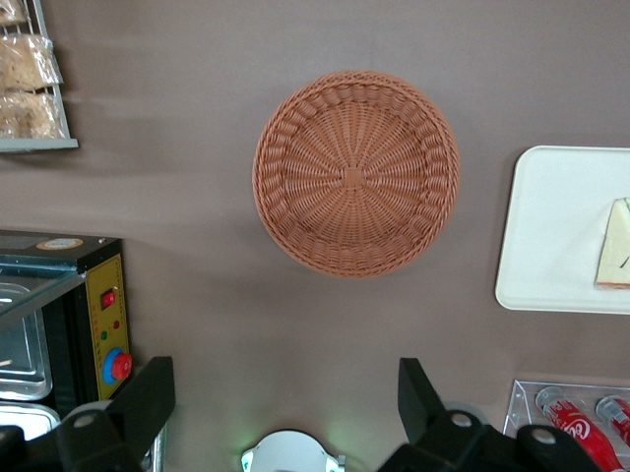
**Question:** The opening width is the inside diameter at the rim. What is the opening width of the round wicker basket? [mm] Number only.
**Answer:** 275

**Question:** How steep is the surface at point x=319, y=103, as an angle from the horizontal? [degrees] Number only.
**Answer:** 55

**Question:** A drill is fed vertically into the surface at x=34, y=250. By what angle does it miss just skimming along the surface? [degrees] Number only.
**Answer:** 2

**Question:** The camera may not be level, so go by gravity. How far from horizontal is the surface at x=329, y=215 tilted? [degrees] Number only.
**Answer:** 0

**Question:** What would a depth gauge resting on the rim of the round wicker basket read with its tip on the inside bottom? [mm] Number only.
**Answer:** 45

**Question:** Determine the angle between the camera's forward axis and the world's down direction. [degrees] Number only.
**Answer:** 15

